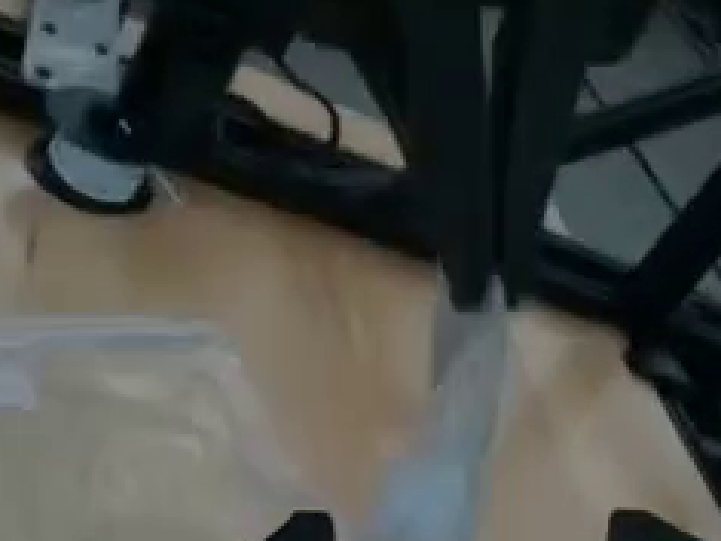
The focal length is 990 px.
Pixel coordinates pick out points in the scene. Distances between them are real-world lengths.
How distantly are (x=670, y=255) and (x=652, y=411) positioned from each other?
11.8cm

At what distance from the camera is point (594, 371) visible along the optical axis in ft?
2.13

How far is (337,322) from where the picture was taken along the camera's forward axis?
21.33 inches

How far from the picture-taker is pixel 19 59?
56.8 cm

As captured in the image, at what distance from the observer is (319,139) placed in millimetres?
660

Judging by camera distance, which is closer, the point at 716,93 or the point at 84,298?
the point at 84,298

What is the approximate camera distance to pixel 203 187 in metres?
0.59

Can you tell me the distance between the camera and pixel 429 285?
0.63m

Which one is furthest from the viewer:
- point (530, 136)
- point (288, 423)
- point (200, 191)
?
point (200, 191)

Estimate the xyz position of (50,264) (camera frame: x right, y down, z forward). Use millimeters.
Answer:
(-143, -2, 464)

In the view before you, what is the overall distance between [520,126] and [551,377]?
0.46m

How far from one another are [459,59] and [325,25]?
4.7 cm

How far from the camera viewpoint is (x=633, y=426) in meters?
0.62

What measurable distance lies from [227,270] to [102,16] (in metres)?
0.21

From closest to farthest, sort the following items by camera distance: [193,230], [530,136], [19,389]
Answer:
[530,136] < [19,389] < [193,230]

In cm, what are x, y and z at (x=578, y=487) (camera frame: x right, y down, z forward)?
(12.0, 11.9, 53.1)

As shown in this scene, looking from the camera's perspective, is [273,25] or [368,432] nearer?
[368,432]

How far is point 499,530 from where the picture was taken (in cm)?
46.9

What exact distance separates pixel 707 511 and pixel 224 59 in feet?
1.27

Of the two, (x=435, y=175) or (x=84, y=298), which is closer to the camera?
(x=435, y=175)

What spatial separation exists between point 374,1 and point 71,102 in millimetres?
378

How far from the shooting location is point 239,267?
540 millimetres

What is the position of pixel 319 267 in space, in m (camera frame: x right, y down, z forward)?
(-0.024, -0.001, 0.581)
